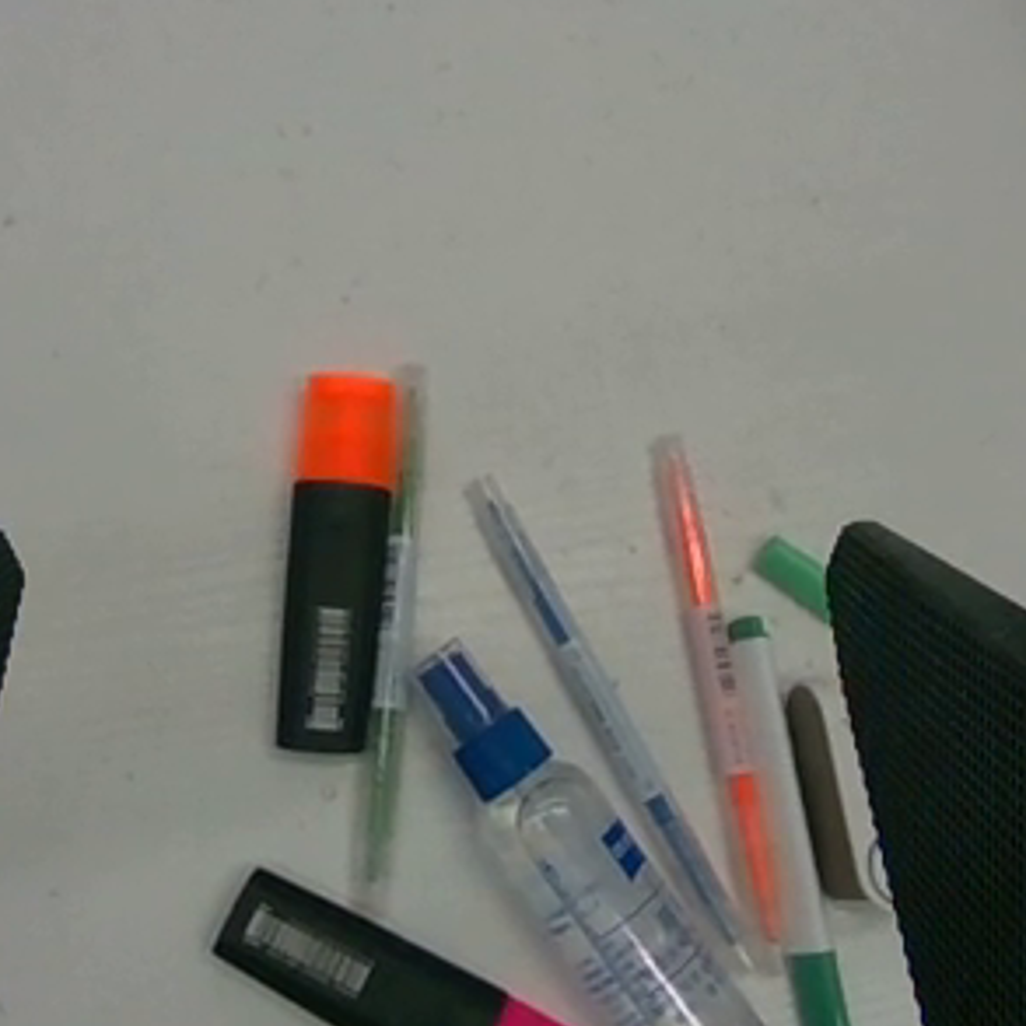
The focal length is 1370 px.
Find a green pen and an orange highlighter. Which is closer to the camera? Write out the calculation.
Green pen: at (383, 733), depth ≈ 36.5 cm
Orange highlighter: at (674, 474), depth ≈ 40.6 cm
Depths: 36.5 < 40.6
Answer: green pen
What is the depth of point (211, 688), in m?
0.365
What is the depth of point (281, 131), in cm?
42.3
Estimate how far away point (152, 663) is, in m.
0.365
